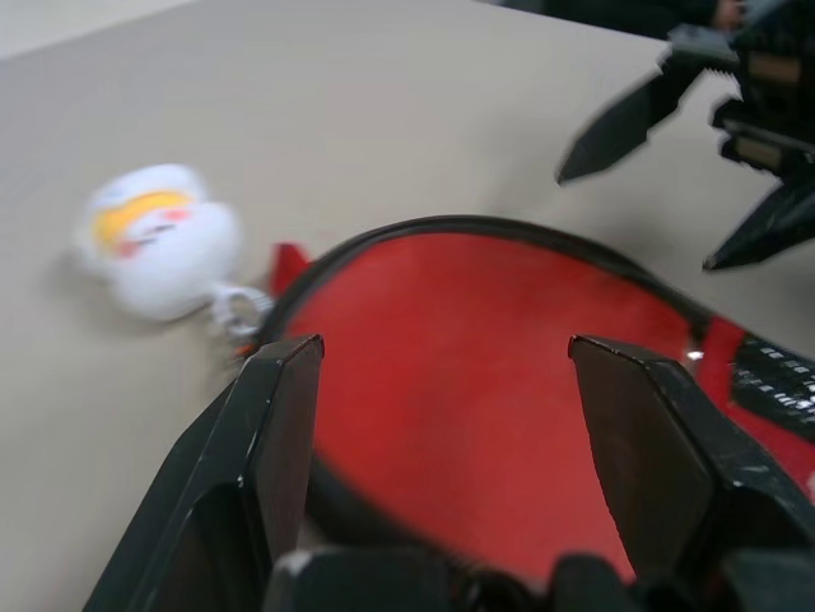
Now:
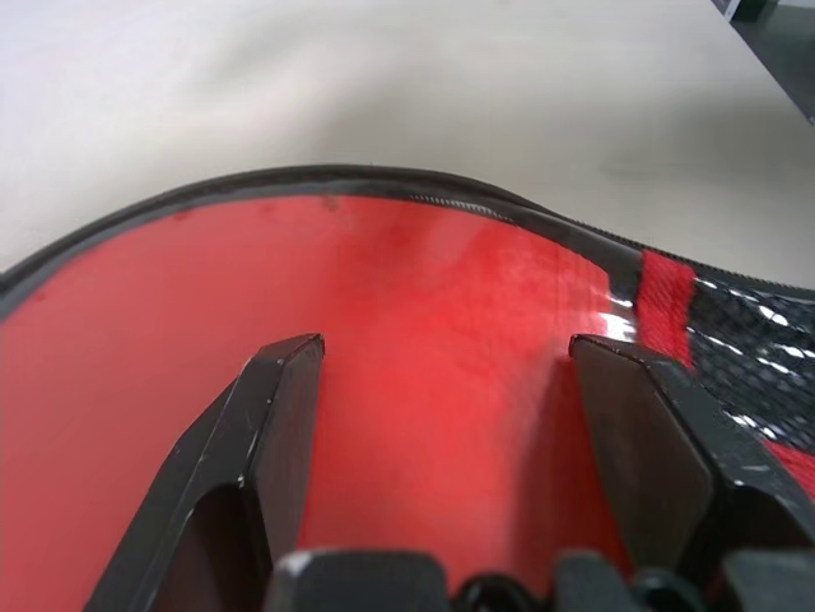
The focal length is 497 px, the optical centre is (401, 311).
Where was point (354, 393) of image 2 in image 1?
[516, 340]
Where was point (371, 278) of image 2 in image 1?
[530, 286]
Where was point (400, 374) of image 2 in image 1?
[543, 337]
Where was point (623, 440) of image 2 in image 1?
on the gripper
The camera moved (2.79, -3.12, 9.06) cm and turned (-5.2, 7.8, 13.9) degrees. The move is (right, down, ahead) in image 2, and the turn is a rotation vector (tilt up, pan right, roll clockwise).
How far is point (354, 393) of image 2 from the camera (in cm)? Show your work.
Match in image 1: (516, 340)
Lens distortion: small
Without the rotation = (516, 340) rotated by (5.2, -7.8, -13.9) degrees = (445, 275)
Shift in y = 275 − 393 = -118 px
Pixels from centre = 275 − 311 = -36 px
Depth = (focal length × move down − pixels from centre × move ahead) ÷ shift = (497 × (-3.12) − (-36) × 9.06) ÷ (-118) = (-1550.64 − (-326.16)) ÷ (-118) = -1224.48 ÷ (-118) = 10.4 cm
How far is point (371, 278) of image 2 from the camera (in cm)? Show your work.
Match in image 1: (530, 286)
Lens distortion: small
Without the rotation = (530, 286) rotated by (5.2, -7.8, -13.9) degrees = (446, 220)
Shift in x = 446 − 371 = 75 px
Pixels from centre = 446 − 401 = 45 px
Depth = (focal length × move right − pixels from centre × move ahead) ÷ shift = (497 × 2.79 − 45 × 9.06) ÷ 75 = (1386.63 − 407.7) ÷ 75 = 978.93 ÷ 75 = 13.1 cm
